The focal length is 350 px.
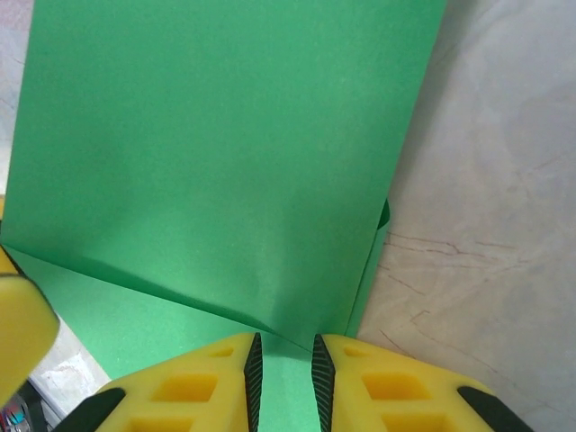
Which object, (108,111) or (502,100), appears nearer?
(502,100)

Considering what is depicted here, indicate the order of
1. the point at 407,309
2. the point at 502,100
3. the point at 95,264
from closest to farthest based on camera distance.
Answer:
the point at 502,100 → the point at 407,309 → the point at 95,264

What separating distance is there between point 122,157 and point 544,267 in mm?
92

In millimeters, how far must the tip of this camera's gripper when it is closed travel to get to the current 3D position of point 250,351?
16

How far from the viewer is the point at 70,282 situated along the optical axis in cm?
9.8

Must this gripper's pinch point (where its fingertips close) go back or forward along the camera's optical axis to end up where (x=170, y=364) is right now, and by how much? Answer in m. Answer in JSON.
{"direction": "back", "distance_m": 0.021}

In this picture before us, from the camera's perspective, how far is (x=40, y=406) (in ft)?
0.96

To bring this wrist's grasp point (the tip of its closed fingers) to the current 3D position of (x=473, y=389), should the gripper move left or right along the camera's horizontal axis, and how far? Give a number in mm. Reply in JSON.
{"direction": "right", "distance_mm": 32}

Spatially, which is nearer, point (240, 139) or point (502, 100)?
point (502, 100)

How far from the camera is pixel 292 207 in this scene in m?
0.08

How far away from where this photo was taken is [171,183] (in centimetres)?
8.8

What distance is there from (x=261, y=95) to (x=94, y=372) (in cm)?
19.5

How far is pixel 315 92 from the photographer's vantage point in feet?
0.23

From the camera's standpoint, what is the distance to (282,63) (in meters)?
0.07

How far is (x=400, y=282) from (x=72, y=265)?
0.09 m

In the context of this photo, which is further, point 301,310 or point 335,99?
point 301,310

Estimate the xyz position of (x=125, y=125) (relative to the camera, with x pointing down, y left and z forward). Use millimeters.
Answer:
(-23, 39, 86)

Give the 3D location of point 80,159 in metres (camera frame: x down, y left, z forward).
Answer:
(-0.015, 0.051, 0.089)

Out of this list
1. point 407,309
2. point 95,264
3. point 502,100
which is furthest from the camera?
point 95,264

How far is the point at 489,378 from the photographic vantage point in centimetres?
7.0

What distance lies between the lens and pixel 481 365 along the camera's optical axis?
7.0 centimetres

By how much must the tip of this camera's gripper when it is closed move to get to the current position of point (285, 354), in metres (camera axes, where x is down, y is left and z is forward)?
(0.002, 0.001, 0.002)

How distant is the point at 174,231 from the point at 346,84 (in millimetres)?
56

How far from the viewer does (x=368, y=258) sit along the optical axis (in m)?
0.08

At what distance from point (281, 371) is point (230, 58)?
0.262ft

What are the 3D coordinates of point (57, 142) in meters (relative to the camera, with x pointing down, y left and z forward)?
(-0.019, 0.057, 0.088)

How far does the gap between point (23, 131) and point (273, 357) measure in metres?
0.09
